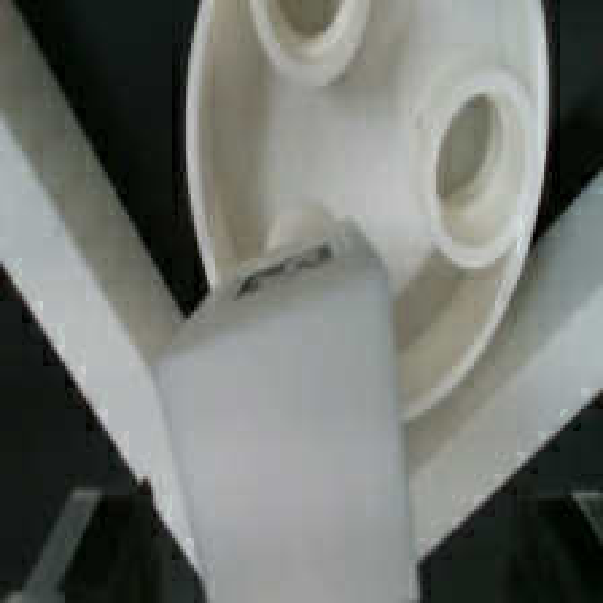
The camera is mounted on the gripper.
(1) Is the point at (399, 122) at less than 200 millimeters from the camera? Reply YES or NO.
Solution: YES
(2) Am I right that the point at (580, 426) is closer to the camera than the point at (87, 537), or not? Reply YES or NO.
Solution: NO
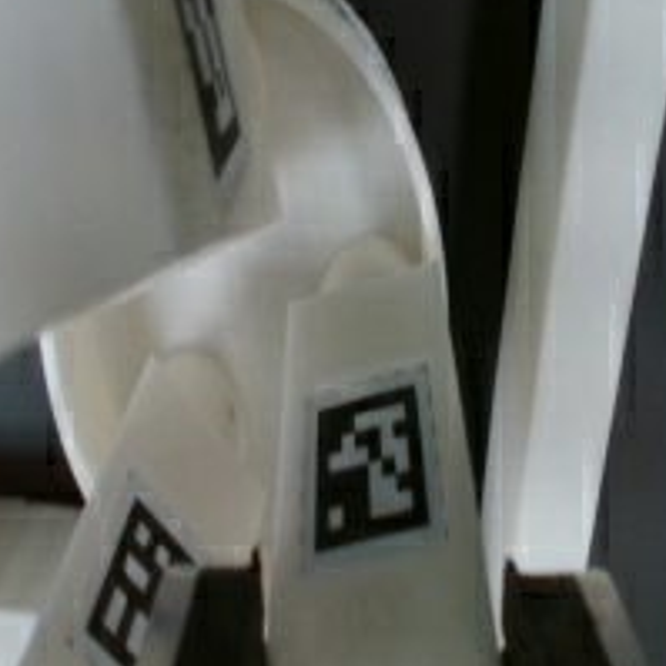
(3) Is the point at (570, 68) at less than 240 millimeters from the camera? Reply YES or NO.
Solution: YES
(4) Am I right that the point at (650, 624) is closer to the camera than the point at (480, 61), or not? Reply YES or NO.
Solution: NO
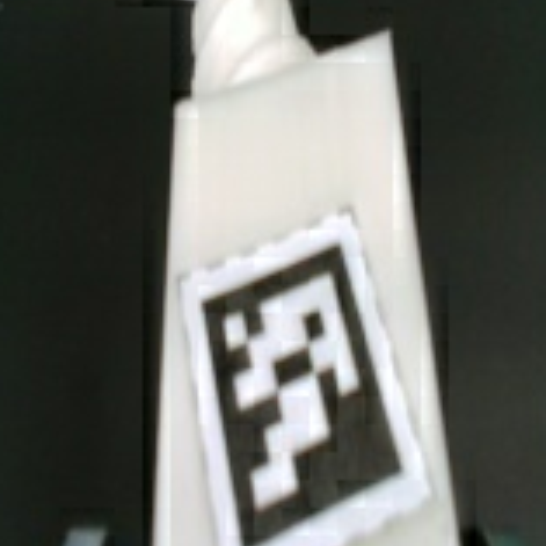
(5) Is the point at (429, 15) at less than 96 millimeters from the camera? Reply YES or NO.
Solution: NO
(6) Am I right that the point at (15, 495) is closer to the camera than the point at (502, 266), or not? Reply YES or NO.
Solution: YES
